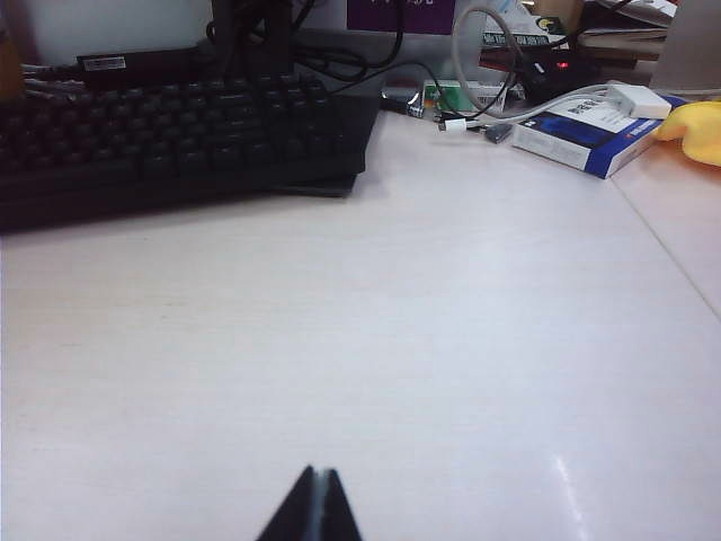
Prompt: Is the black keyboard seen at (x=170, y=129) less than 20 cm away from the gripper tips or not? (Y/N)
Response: N

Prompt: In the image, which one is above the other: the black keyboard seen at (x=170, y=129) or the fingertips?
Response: the black keyboard seen at (x=170, y=129)

